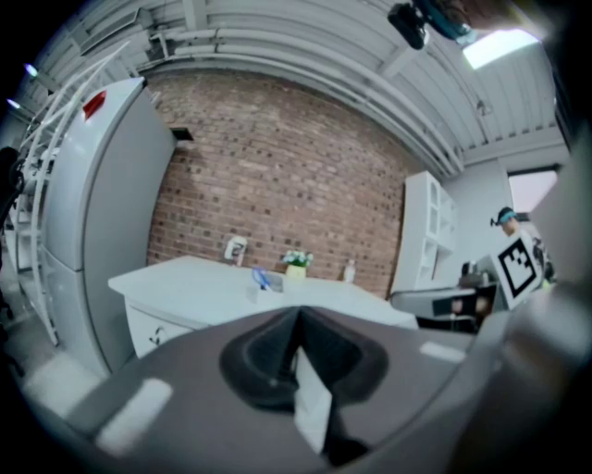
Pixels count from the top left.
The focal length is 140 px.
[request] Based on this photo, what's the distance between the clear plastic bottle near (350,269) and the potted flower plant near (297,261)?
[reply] Somewhere around 43.2 cm.
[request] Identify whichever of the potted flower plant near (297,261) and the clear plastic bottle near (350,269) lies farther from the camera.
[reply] That's the clear plastic bottle.
